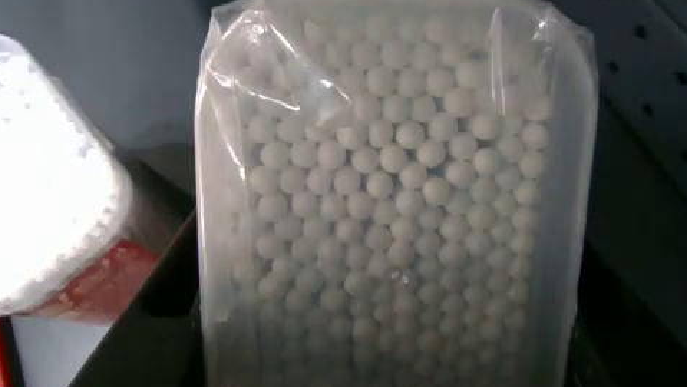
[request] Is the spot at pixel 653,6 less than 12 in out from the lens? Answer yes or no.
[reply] Yes
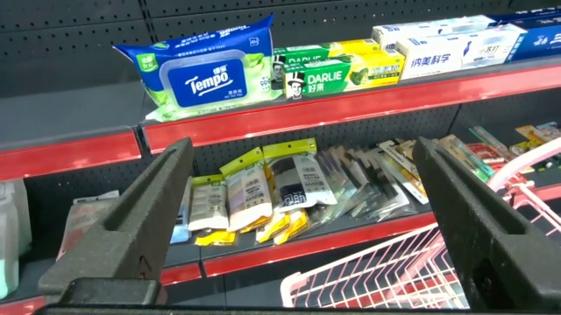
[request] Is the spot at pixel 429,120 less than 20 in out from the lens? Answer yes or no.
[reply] No
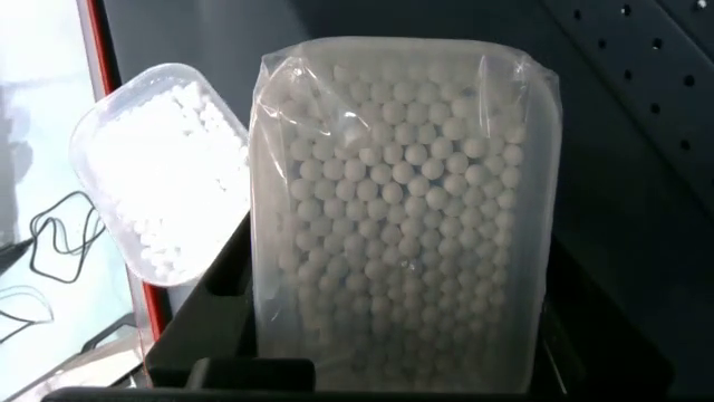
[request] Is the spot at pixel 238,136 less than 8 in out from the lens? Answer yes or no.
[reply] Yes
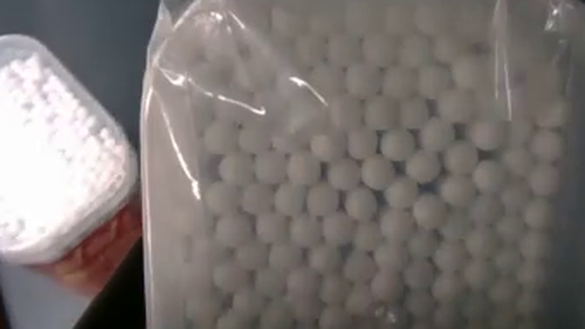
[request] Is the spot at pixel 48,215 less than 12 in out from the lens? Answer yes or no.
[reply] Yes
